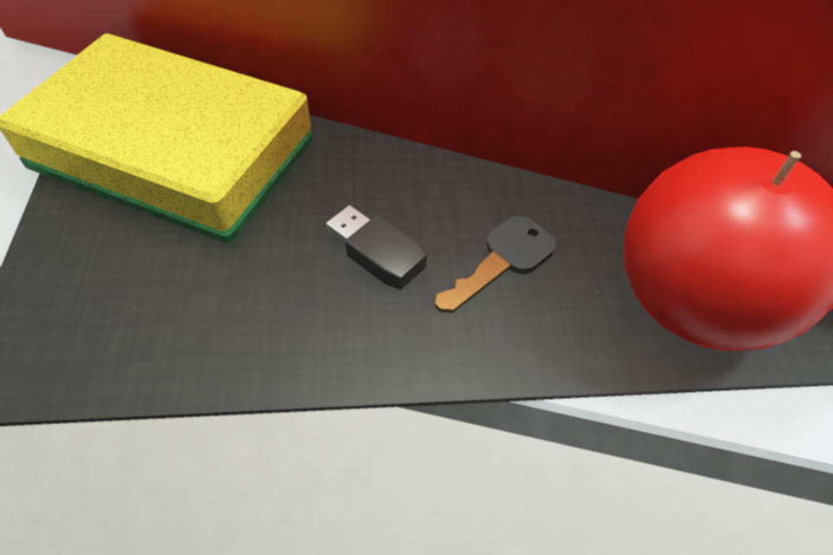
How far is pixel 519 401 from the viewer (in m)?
0.194

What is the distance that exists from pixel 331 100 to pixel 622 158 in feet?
0.391

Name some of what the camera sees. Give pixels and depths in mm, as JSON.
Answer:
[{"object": "plug", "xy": [378, 247], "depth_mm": 214}]

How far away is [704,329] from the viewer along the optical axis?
177 mm

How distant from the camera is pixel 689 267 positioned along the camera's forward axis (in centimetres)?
17.1

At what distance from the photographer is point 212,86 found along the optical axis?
24.0cm

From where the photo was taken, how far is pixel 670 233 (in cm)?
17.5

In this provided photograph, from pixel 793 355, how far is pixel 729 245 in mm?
66

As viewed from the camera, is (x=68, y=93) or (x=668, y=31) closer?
(x=668, y=31)

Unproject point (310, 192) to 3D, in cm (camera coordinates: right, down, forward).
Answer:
(-4.2, -3.3, 24.2)

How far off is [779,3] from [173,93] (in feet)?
0.673

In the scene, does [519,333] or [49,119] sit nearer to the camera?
[519,333]

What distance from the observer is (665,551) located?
97.1cm

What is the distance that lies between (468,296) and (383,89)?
0.304ft

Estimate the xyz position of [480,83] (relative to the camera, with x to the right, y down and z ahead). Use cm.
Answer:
(2.3, -7.1, 22.7)

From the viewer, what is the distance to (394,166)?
0.825 ft

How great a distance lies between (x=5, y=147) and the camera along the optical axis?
0.256 m

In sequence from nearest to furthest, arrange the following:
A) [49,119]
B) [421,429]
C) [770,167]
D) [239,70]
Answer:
[770,167], [49,119], [239,70], [421,429]
